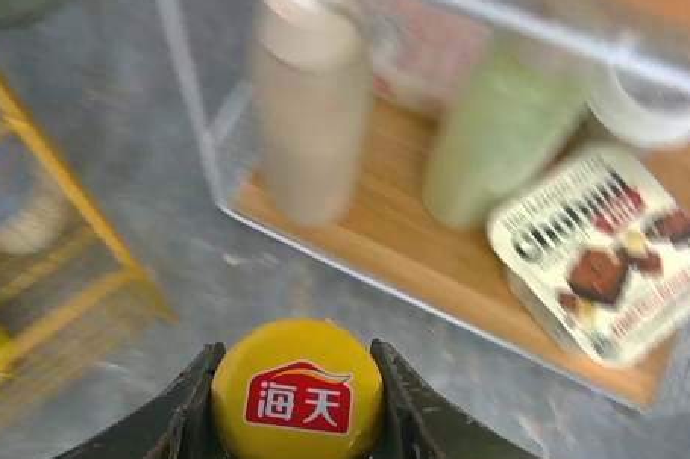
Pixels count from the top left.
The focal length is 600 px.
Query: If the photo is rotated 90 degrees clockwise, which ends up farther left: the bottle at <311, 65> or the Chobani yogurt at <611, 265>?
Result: The Chobani yogurt
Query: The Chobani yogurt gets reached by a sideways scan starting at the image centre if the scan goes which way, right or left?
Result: Right
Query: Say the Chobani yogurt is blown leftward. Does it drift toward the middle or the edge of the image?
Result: The middle
